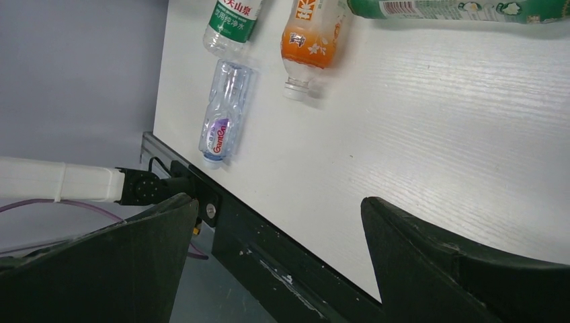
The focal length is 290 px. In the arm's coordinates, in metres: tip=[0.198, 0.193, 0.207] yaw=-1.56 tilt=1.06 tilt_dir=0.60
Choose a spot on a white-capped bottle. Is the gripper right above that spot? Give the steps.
White-capped bottle: at (236, 13)
Going straight down, the gripper lands at: (419, 171)
Gap right in the image ≈ -0.244 m
Gap up in the image ≈ 0.214 m
Image right, in the arm's axes = (cos(yaw), sin(yaw)) = (cos(-1.56), sin(-1.56)) = (0.011, -1.000)
Image up, in the arm's axes = (-sin(yaw), cos(yaw)) = (1.000, 0.011)
Move = gap right × image right + gap up × image up = -0.244 × (0.011, -1.000) + 0.214 × (1.000, 0.011) = (0.211, 0.246) m
New position = tip + move = (0.198, 0.193) + (0.211, 0.246) = (0.409, 0.439) m
Length of the move = √(0.211² + 0.246²) = 0.324 m
Lined up (within 0.02 m)? 0.324 ≥ 0.02, so no
